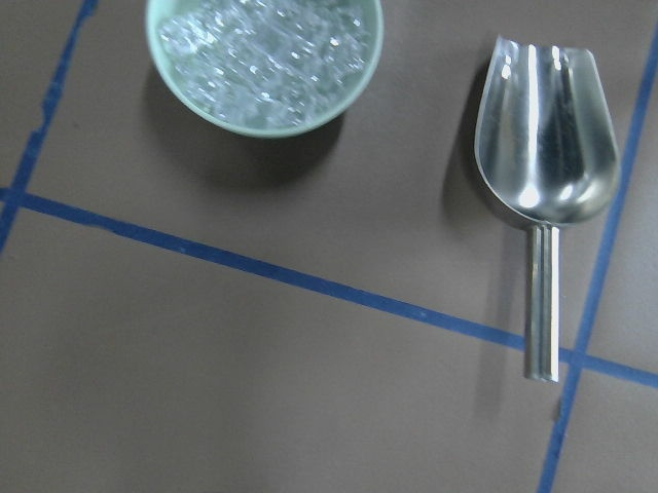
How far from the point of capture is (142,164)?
1.045ft

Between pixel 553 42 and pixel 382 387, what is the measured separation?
0.930 ft

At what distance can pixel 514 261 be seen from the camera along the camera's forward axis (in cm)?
34.1

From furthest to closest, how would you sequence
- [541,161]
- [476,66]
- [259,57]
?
1. [476,66]
2. [541,161]
3. [259,57]

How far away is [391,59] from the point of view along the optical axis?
0.341 m

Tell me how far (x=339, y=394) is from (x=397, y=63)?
23.7cm

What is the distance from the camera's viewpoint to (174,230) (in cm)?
31.8

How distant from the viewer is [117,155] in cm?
31.7

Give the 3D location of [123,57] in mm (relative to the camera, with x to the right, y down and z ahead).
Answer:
(-140, -127, 322)

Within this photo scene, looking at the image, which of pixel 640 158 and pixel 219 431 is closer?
pixel 219 431

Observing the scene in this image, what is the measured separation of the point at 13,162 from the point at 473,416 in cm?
35.3

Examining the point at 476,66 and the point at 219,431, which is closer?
the point at 219,431

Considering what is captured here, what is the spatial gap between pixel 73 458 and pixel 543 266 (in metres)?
0.320

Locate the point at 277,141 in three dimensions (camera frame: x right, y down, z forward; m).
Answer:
(-0.037, -0.072, 0.329)

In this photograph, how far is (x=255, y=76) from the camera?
301 mm

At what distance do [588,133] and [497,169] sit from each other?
0.069 metres

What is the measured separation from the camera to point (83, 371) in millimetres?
307

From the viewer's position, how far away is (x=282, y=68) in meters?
0.303

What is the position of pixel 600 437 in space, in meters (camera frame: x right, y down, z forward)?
(0.194, 0.138, 0.339)

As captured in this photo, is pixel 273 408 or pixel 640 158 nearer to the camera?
pixel 273 408

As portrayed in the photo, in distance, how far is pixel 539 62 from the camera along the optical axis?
0.336m

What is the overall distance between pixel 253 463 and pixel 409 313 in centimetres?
14.5

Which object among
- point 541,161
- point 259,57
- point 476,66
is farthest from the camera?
point 476,66
